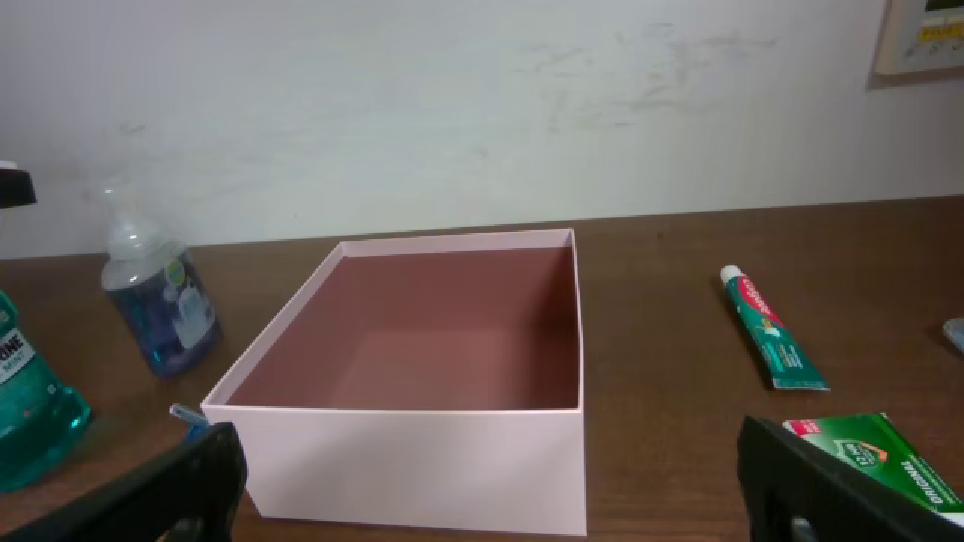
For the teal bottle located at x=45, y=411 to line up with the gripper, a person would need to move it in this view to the right.
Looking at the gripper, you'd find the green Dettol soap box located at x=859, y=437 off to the right in this shot.
